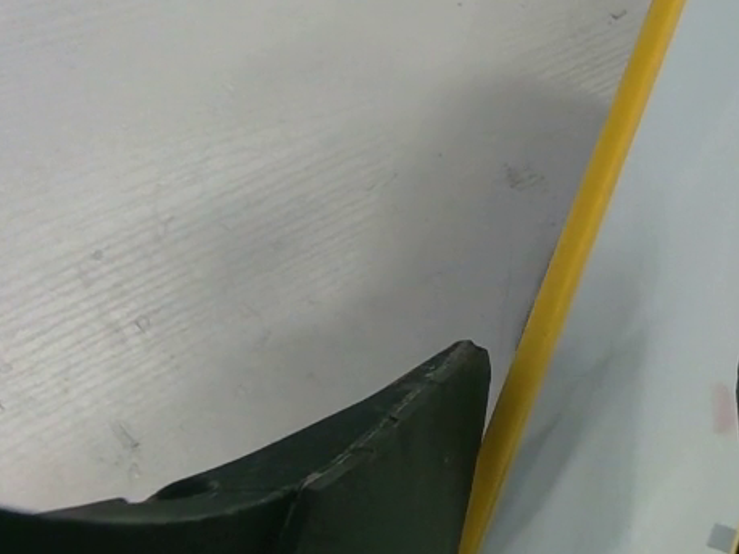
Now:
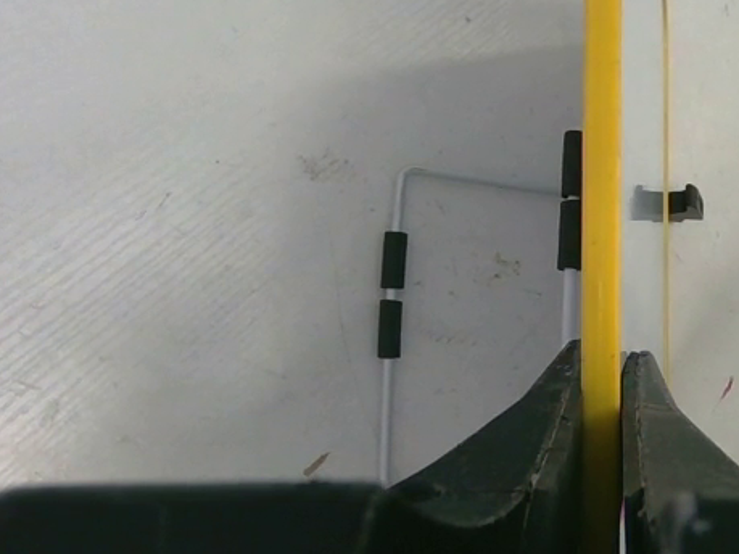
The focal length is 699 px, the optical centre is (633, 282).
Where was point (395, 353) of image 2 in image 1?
hidden
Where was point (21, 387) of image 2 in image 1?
[246, 311]
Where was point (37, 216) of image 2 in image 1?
[294, 171]
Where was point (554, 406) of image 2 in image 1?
on the gripper
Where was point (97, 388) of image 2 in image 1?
[299, 327]
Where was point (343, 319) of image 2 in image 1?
[505, 316]
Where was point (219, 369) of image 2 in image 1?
[395, 335]
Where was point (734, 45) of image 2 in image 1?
out of view
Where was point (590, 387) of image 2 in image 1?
on the gripper
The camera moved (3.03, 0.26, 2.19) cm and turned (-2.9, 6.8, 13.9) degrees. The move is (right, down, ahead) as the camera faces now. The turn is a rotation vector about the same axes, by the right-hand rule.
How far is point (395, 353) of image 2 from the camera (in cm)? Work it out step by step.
Match in image 1: hidden, so can't triangulate
Estimated depth ≈ 31.8 cm
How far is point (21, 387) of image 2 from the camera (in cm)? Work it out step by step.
Match in image 1: (246, 311)
Lens distortion: too large to triangulate
Estimated depth ≈ 24.3 cm
